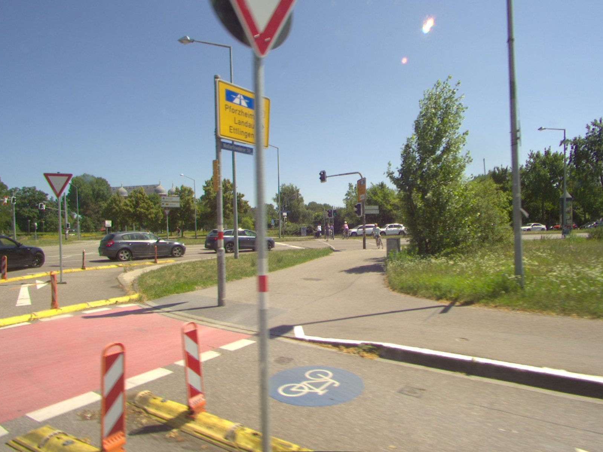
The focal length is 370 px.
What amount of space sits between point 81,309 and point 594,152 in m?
41.7

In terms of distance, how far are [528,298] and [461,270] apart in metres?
3.06

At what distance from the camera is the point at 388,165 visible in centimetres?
1279

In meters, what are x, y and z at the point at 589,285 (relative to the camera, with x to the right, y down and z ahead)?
(5.07, 1.01, 6.29)

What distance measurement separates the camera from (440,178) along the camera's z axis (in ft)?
44.2

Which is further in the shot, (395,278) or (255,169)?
(395,278)

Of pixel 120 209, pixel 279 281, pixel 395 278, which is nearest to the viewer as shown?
pixel 395 278

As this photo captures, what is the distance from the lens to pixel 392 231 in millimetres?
45949

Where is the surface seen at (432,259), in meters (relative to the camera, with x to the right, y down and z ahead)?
(4.16, 1.04, 11.59)

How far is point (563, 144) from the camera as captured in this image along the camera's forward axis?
113ft

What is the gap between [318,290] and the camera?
884cm

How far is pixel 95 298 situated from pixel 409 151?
1027cm

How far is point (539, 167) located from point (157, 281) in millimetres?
68287

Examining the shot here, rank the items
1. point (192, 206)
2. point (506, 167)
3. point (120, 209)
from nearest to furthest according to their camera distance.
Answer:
1. point (506, 167)
2. point (192, 206)
3. point (120, 209)

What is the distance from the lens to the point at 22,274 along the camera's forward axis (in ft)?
41.4

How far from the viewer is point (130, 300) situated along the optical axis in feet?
27.5

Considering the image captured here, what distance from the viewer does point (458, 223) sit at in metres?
13.0

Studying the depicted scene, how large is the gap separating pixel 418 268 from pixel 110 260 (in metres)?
14.8

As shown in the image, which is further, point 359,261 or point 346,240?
point 346,240

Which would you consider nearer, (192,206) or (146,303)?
(146,303)

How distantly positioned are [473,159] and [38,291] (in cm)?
1314

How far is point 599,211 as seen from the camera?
7411 centimetres

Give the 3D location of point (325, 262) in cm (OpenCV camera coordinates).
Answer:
(104, 154, 1619)
